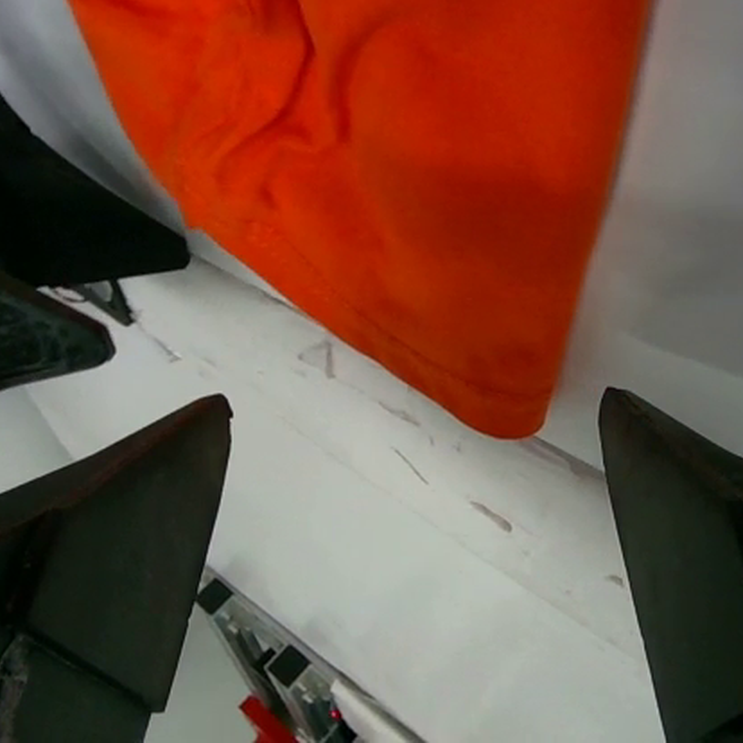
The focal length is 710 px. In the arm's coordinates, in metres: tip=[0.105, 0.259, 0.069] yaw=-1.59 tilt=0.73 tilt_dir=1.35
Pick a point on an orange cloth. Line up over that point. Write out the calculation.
Orange cloth: at (370, 78)
Going straight down, the gripper lands at: (492, 341)
Error right in the picture: about -0.028 m
Error up in the picture: about 0.056 m
Picture right, in the arm's axes = (cos(yaw), sin(yaw)) = (cos(-1.59), sin(-1.59)) = (-0.019, -1.000)
Picture up, in the arm's axes = (-sin(yaw), cos(yaw)) = (1.000, -0.019)
Move = error right * picture right + error up * picture up = -0.028 * (-0.019, -1.000) + 0.056 * (1.000, -0.019) = (0.057, 0.027) m
Goal = tip + move = (0.105, 0.259) + (0.057, 0.027) = (0.162, 0.286) m
Length of the move = sqrt(0.057^2 + 0.027^2) = 0.063 m
Already lined up (within 0.02 m)? 0.063 >= 0.02, so no
